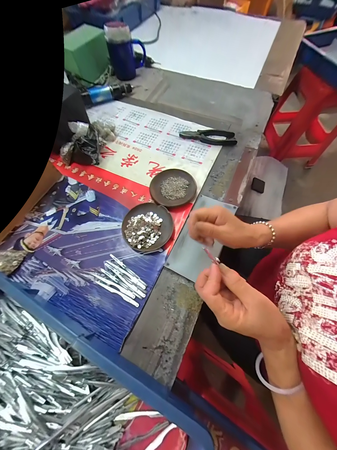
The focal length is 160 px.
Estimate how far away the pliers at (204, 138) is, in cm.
47.5
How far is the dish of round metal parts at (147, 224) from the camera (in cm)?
37.3
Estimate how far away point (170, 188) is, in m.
0.40
